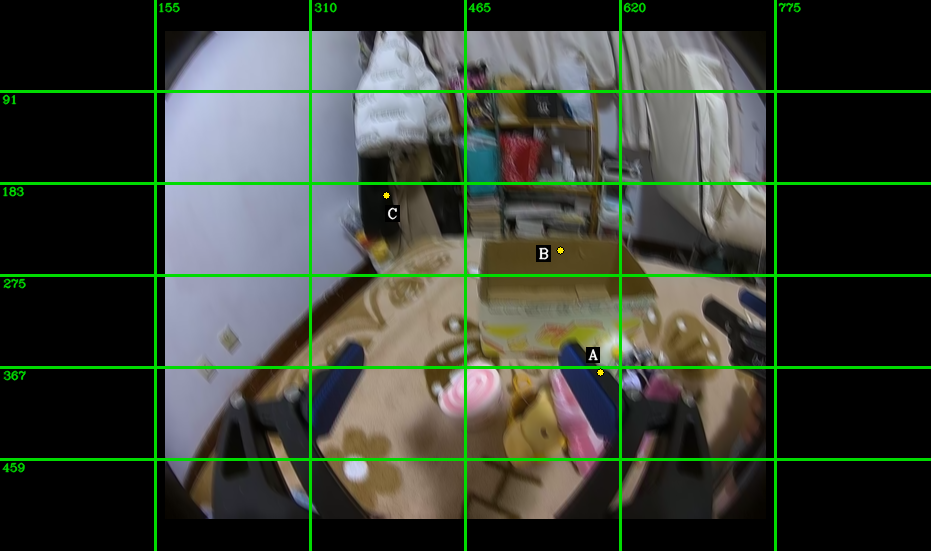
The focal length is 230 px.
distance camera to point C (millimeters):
1050
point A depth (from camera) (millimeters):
74
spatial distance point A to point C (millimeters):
1149
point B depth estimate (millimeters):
358
